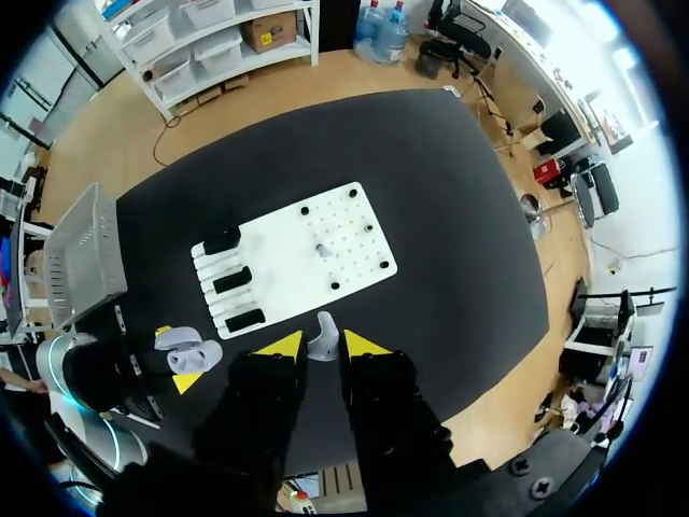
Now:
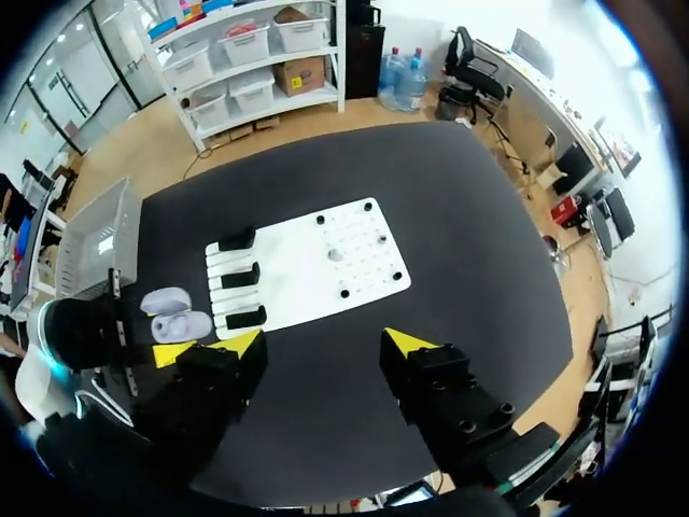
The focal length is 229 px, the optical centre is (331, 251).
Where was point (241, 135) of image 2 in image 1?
[210, 98]
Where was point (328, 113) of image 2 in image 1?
[301, 67]
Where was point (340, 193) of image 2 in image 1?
[323, 178]
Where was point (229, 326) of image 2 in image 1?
[231, 329]
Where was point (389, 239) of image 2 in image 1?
[375, 227]
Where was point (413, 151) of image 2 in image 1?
[399, 126]
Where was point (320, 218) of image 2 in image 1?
[304, 208]
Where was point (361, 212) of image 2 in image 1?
[345, 199]
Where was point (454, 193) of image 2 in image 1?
[440, 173]
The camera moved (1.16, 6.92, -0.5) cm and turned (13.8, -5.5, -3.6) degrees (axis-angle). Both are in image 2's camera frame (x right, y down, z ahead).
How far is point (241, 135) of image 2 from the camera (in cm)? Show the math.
In image 1: (210, 98)
Lens distortion: too large to triangulate
Depth ≈ 145.4 cm
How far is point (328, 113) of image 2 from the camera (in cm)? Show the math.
In image 1: (301, 67)
Lens distortion: too large to triangulate
Depth ≈ 155.4 cm
